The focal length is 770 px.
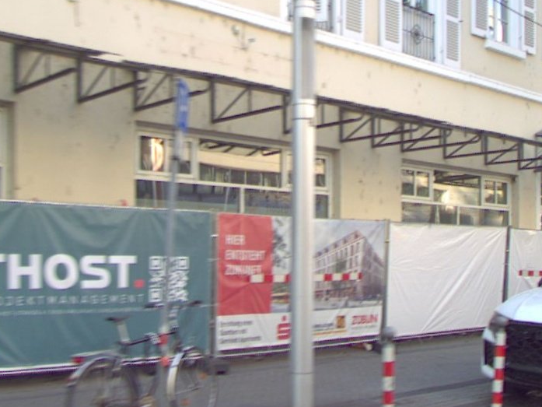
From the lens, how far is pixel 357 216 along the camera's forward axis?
1177 centimetres

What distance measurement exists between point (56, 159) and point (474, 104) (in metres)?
9.16

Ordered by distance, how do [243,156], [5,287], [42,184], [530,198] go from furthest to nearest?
[530,198], [243,156], [42,184], [5,287]

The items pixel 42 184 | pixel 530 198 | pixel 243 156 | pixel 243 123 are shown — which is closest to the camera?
pixel 42 184

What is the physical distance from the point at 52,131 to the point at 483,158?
9.26 metres

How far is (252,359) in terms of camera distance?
10.7 metres

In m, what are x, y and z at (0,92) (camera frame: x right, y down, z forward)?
(-3.11, -1.22, 8.81)

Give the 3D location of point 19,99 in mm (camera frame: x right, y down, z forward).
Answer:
(-2940, -1164, 8968)

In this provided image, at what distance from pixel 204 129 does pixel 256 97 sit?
988 millimetres

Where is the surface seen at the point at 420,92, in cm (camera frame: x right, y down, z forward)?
(267, -190, 1427)

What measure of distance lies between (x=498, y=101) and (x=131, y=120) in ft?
28.9

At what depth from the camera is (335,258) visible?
11370mm

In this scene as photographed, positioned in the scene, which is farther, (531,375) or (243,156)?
(243,156)

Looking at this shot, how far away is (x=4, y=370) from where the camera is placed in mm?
8049

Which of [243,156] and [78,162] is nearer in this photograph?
[78,162]

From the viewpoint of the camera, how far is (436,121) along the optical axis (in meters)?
13.3

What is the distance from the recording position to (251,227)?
10.3 metres

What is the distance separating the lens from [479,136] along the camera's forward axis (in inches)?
609

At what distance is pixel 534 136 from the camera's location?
49.3ft

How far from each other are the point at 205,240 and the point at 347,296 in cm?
283

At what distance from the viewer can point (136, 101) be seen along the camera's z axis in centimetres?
1002

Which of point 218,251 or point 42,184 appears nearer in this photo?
point 42,184

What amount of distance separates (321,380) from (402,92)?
21.1ft
